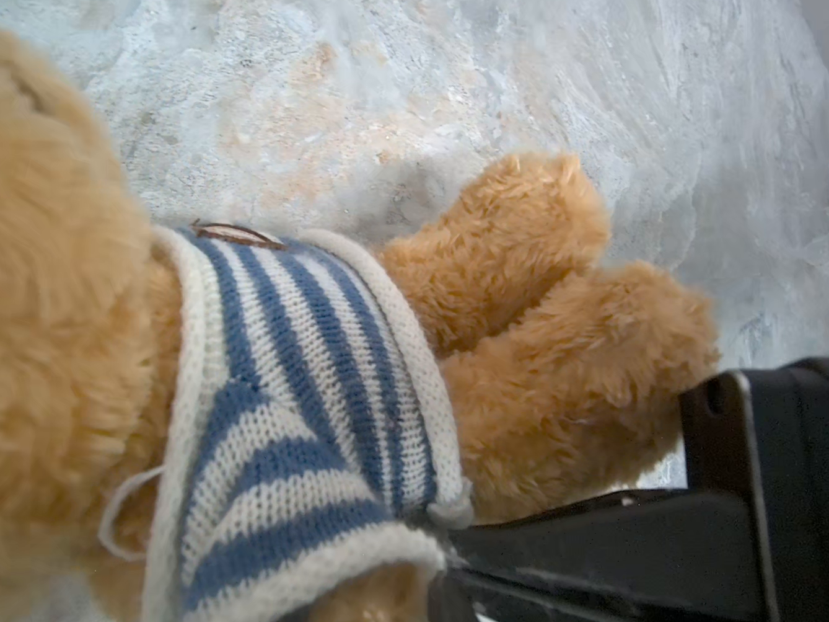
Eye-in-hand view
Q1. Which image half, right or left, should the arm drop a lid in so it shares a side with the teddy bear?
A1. left

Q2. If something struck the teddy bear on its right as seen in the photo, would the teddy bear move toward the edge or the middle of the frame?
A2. the edge

